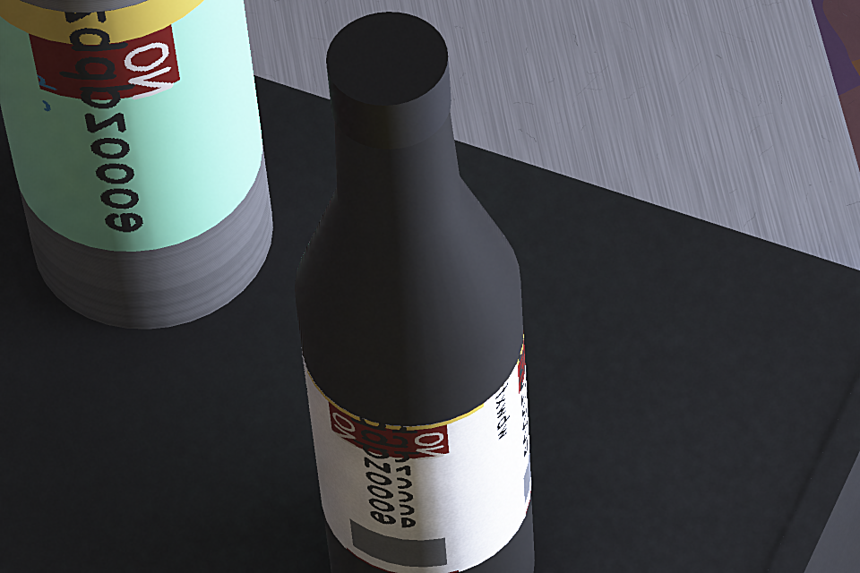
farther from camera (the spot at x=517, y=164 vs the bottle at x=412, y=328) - The spot at x=517, y=164
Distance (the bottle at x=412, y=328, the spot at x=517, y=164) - 23.2 cm
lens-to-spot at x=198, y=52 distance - 107.2 cm
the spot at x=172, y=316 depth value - 115.8 cm
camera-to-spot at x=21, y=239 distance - 118.5 cm
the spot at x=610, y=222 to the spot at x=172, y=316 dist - 14.0 cm
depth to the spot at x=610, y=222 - 117.7 cm
